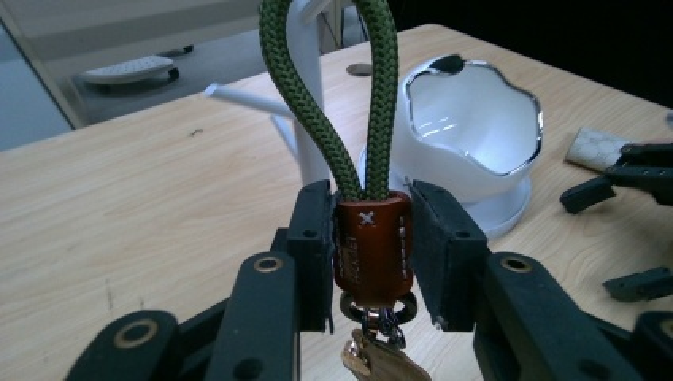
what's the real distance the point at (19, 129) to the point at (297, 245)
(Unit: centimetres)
Between the point at (19, 129) and the point at (297, 245), the distance is 158.3 cm.
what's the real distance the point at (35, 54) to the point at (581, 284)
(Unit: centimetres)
Between the point at (35, 54) and the point at (581, 284), the distance is 157.0 cm.
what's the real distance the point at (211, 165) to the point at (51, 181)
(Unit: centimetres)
Between the point at (211, 165) and the point at (51, 181), the distance is 17.0 cm.
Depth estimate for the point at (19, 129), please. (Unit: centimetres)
Measured from the camera, the point at (19, 129) is 119.3 cm away.
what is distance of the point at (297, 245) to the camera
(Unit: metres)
The distance from the camera to the point at (297, 245) is 0.074 m.
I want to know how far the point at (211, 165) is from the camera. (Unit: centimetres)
The depth of the point at (211, 165) is 37.9 cm.
